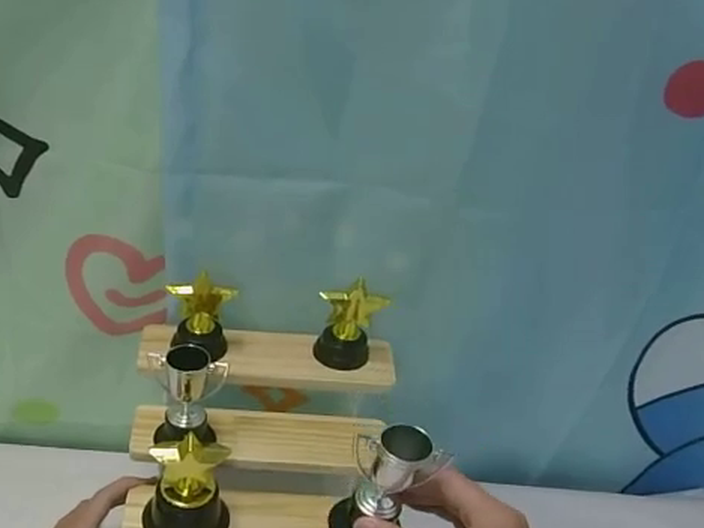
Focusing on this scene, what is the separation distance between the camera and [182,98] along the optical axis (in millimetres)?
493

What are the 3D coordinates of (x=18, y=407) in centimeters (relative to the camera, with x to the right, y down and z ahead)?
(-31.7, 14.9, 66.4)

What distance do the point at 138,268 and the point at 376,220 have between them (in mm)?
190

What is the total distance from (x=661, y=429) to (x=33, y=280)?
23.73 inches

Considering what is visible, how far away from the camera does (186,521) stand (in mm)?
519

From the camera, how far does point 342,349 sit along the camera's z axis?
58.6 centimetres

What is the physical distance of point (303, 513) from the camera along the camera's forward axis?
551mm

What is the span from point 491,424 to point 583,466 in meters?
0.137

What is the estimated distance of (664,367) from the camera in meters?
0.855

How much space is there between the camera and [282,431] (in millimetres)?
573

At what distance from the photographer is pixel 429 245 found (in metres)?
0.565

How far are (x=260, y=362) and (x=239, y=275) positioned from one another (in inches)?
3.05

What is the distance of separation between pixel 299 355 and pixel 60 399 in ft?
0.825

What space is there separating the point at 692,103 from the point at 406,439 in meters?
0.300

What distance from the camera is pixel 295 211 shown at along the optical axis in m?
0.548

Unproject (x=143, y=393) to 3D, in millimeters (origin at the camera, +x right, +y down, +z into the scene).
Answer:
(-194, 132, 669)

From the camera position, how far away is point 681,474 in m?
0.784

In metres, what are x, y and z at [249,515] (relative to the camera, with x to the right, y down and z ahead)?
(-0.077, 0.212, 0.541)
